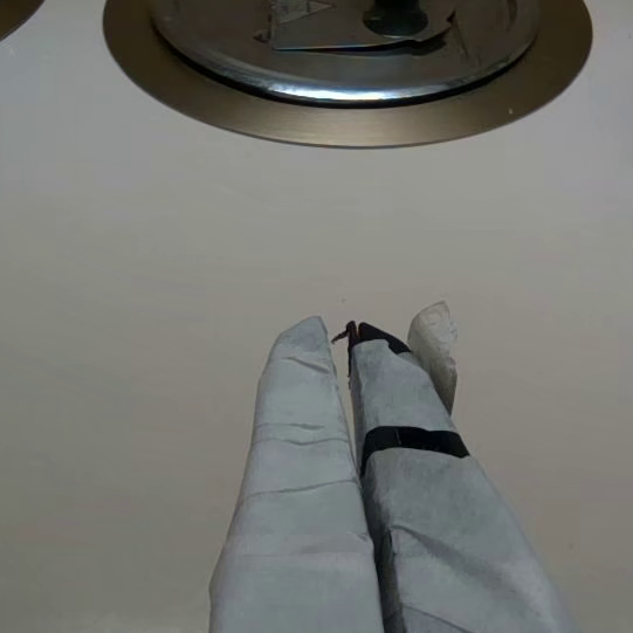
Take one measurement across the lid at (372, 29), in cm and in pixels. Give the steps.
Real size ≈ 21.6 cm
Edge pixels: (158, 29), (536, 29)
Size in pixels = 536 - 158 = 378 px
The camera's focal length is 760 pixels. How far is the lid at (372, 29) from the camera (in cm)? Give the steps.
Distance from the camera = focal length · real size / size in pixels = 760 · 21.6 / 378 = 43.4 cm
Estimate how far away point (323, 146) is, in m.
0.371
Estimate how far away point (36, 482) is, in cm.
26.0
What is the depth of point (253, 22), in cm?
43.6
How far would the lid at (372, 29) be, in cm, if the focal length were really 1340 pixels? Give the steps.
Distance from the camera = focal length · real size / size in pixels = 1340 · 21.6 / 378 = 76.6 cm
